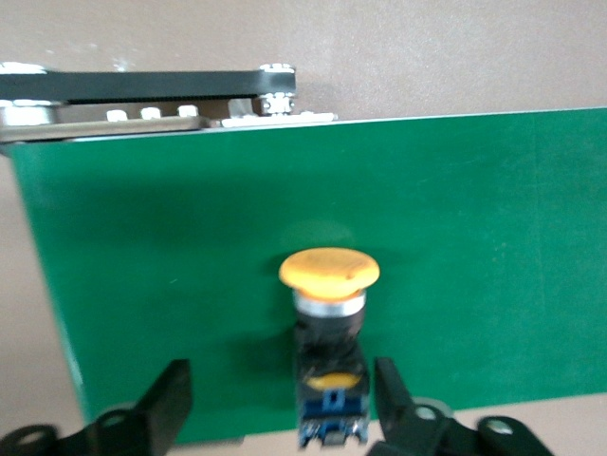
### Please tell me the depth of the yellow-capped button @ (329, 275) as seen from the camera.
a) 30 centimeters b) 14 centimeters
b

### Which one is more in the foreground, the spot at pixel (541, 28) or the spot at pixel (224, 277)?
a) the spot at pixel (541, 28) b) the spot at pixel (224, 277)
b

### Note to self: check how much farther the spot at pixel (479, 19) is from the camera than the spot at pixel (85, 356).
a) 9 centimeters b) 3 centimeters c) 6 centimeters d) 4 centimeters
d

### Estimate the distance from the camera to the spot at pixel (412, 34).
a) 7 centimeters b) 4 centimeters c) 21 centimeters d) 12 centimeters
c

